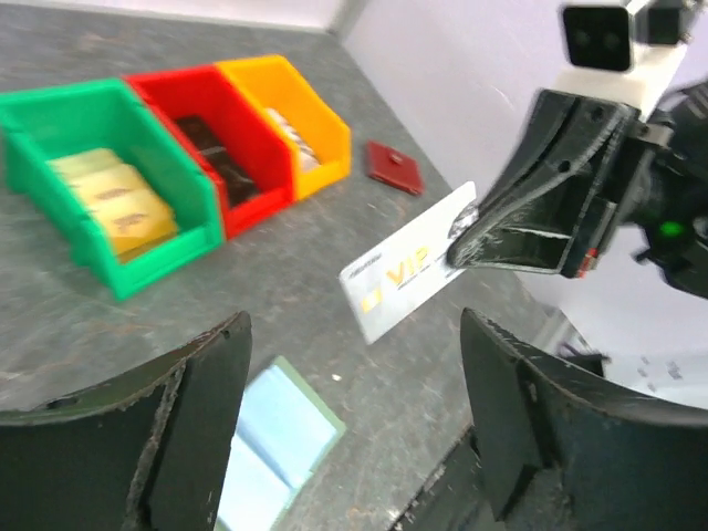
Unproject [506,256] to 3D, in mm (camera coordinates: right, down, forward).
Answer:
(85, -6, 254)

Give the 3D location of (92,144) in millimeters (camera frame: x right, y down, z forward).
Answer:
(-270, -123, 432)

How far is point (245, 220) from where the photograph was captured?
0.47 meters

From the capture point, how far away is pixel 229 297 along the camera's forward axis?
1.494 feet

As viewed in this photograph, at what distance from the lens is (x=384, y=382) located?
0.51 m

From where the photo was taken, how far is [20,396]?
319mm

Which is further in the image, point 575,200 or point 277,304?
point 277,304

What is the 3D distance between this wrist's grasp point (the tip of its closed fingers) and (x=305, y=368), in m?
0.33

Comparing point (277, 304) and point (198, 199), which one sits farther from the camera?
point (277, 304)

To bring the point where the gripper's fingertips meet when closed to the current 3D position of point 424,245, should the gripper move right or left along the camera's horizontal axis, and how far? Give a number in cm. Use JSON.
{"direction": "right", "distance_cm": 3.4}

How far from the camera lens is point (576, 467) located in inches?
2.77

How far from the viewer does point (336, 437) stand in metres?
0.44

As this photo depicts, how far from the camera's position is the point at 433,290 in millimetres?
241

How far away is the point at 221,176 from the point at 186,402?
45.9 cm

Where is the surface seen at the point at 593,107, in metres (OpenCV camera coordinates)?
(0.127, -0.087, 0.235)

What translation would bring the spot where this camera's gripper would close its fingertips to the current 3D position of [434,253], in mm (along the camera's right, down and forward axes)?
(41, -26, 80)

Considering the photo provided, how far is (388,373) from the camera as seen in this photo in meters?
0.52

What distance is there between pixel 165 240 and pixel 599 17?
15.73 inches

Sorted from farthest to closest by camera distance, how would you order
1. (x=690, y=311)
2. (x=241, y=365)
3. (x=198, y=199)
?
(x=690, y=311) → (x=198, y=199) → (x=241, y=365)

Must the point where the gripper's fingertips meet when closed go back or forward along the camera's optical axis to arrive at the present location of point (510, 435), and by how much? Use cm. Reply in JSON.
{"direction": "back", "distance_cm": 4.8}

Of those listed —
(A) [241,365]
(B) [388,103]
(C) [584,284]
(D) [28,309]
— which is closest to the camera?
(A) [241,365]

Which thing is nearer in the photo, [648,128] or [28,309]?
[648,128]

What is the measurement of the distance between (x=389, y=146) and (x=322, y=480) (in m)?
0.57

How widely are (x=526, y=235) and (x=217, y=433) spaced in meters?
0.21

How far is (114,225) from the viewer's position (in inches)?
15.90

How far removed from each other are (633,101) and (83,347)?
430 millimetres

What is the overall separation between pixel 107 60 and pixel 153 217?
0.24m
